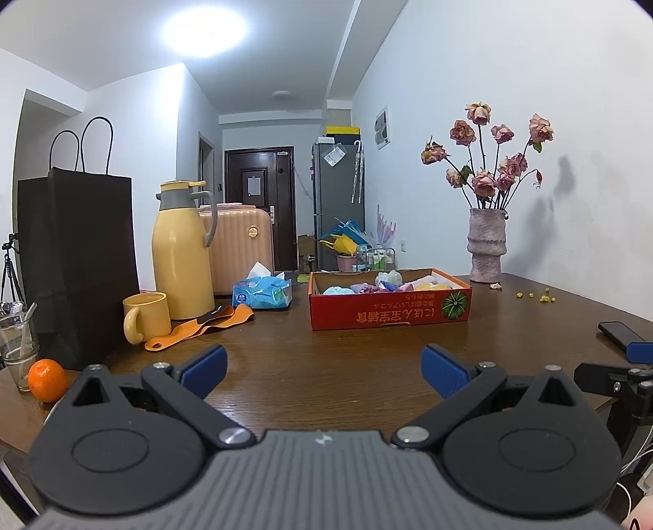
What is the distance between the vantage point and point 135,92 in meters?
2.413

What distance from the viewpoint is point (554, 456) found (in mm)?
41

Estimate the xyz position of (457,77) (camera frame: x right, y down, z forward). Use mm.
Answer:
(669, -988, 1205)

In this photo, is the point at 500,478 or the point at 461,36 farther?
the point at 461,36

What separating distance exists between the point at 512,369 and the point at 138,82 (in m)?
3.810

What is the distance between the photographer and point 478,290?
0.816 m

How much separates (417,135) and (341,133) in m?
1.713

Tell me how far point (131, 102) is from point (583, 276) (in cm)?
385.3

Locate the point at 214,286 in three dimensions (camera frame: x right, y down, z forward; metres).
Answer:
(-0.303, 0.040, 0.798)

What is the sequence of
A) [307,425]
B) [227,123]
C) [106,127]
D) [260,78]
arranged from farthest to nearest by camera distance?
1. [227,123]
2. [260,78]
3. [106,127]
4. [307,425]

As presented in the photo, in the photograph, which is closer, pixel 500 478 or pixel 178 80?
pixel 500 478

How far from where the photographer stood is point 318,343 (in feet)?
1.688

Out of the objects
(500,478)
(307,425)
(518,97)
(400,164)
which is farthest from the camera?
(400,164)

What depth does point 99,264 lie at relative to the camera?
437 mm

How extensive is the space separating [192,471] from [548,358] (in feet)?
1.711

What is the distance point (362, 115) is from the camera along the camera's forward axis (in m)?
3.177

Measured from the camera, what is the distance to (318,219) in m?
3.452

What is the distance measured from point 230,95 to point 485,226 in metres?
4.026

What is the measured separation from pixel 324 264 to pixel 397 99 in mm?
2021

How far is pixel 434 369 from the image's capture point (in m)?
0.124

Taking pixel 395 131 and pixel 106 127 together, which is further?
pixel 106 127

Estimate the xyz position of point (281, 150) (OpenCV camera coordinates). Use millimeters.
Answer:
(-742, -2067, 4859)

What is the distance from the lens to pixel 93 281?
1.364 ft
